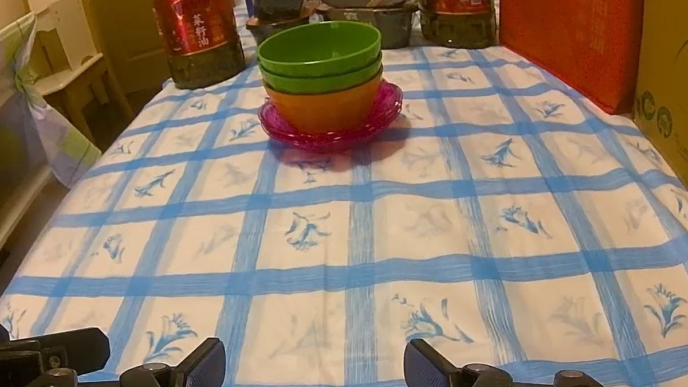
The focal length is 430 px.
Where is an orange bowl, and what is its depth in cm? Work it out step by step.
Position in the image: (342, 110)
Edges: (278, 110), (374, 98)
Size in pixels = √((374 - 278)² + (110 - 98)²) = 97 px
Physical size ≈ 11.6 cm
Depth = focal length × physical size / size in pixels = 430 × 11.6 / 97 = 51.4 cm
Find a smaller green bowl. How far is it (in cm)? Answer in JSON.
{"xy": [301, 86], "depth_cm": 44.7}
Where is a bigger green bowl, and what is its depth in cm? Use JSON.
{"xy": [330, 47], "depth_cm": 53.1}
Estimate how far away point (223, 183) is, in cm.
51.7
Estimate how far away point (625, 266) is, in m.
0.318
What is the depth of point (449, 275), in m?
0.353
